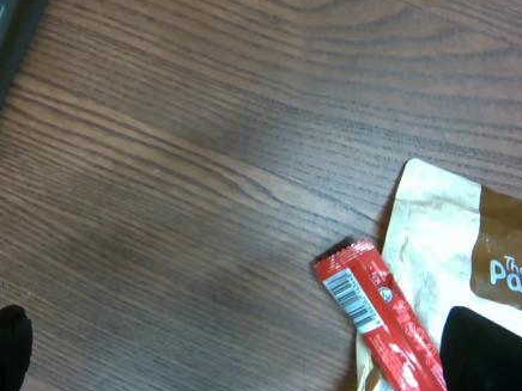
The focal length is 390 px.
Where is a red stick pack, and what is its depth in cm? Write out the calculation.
Position in the image: (353, 273)
Edge pixels: (366, 343), (413, 314)
Apparent size = √((413 - 366)² + (343 - 314)²) = 55 px
Real size ≈ 2.8 cm
Distance = focal length × real size / apparent size = 390 × 2.8 / 55 = 19.9 cm
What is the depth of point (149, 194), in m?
0.225
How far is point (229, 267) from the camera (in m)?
0.221
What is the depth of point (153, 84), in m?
0.229
